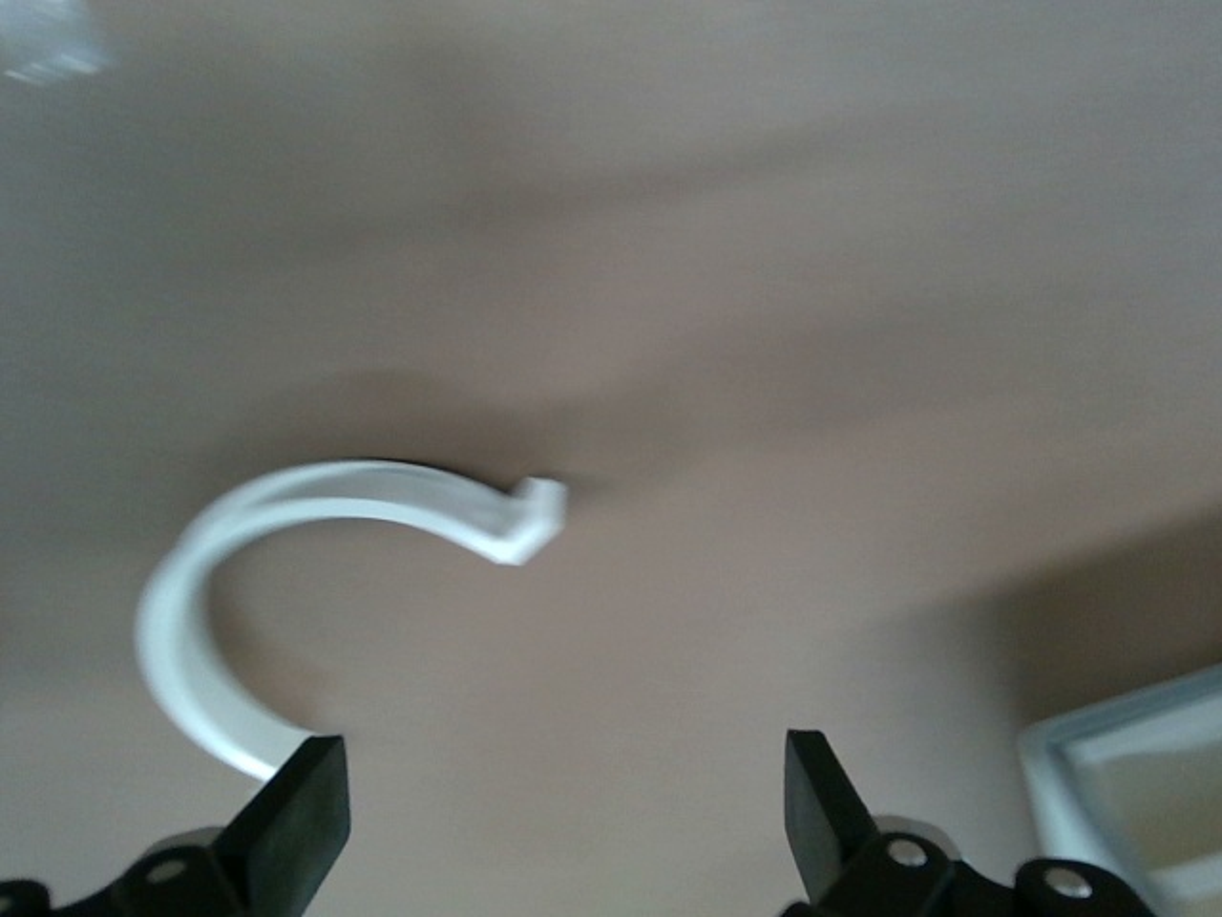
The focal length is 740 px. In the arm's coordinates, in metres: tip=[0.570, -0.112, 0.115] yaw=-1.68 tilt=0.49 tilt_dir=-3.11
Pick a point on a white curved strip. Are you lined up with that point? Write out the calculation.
White curved strip: pixel (503, 526)
Where the gripper would land: (559, 457)
Gap right in the picture ≈ -0.021 m
Gap up in the picture ≈ -0.017 m
Picture right, in the arm's axes = (cos(yaw), sin(yaw)) = (cos(-1.68), sin(-1.68)) = (-0.109, -0.994)
Picture up, in the arm's axes = (-sin(yaw), cos(yaw)) = (0.994, -0.109)
Move = gap right · picture right + gap up · picture up = -0.021 · (-0.109, -0.994) + (-0.017) · (0.994, -0.109) = (-0.015, 0.023) m
New position = tip + move = (0.570, -0.112) + (-0.015, 0.023) = (0.555, -0.089) m
Length of the move = √((-0.015)² + 0.023²) = 0.027 m
Lined up (within 0.02 m)? 0.027 ≥ 0.02, so no
